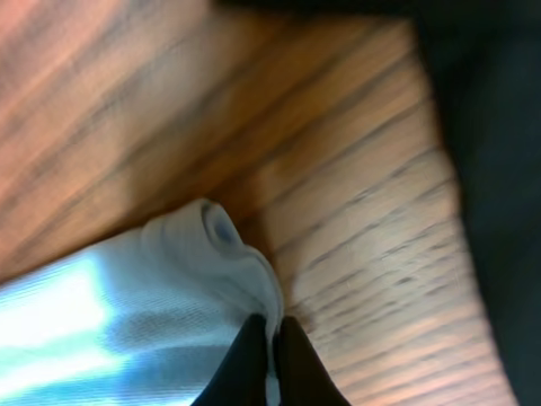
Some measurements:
The distance from the camera to the spot at (136, 386) is 11.7cm.
Seen from the camera, the spot at (163, 215) lies at a depth of 9.3cm.
Measured point to point, the spot at (379, 277) and the spot at (163, 215) are 6.1cm apart.
The spot at (499, 76) and the spot at (274, 104) are 4.7cm apart.
